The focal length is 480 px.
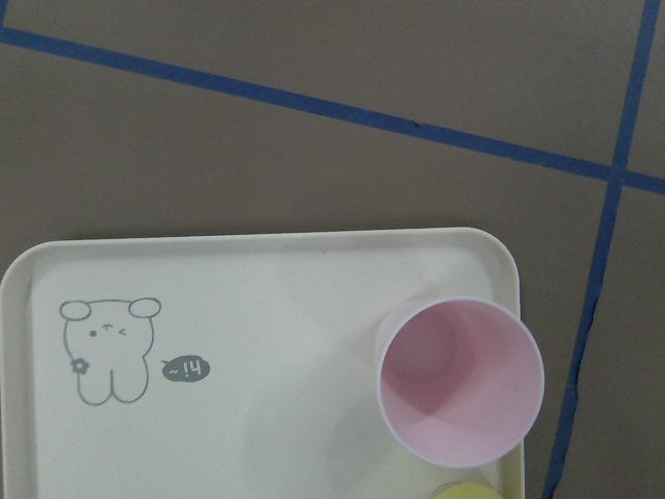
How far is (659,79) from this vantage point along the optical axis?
1.017ft

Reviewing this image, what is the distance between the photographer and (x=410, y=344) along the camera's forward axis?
0.30 meters

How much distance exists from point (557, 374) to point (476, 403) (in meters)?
0.08

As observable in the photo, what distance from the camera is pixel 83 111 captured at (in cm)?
29.2

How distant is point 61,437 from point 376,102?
10.98 inches

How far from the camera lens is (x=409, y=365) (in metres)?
0.30

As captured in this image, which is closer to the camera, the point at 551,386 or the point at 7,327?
the point at 7,327

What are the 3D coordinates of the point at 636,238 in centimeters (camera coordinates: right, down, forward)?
(19.4, -0.9, 30.9)

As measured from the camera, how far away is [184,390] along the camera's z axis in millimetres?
293

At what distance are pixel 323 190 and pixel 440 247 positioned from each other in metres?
0.08

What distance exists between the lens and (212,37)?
0.971 ft

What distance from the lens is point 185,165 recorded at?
0.967 feet

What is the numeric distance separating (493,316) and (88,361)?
0.23 meters

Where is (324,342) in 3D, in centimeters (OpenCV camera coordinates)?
(-0.5, 5.6, 29.8)

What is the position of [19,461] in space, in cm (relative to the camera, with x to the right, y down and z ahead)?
(-18.5, 12.3, 28.3)

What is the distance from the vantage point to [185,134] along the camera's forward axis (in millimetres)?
295

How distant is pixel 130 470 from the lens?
0.29 m

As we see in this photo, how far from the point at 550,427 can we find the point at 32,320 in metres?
0.33

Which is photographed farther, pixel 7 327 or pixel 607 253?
pixel 607 253

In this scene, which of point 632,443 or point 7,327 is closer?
point 7,327

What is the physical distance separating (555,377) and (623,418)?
0.172ft
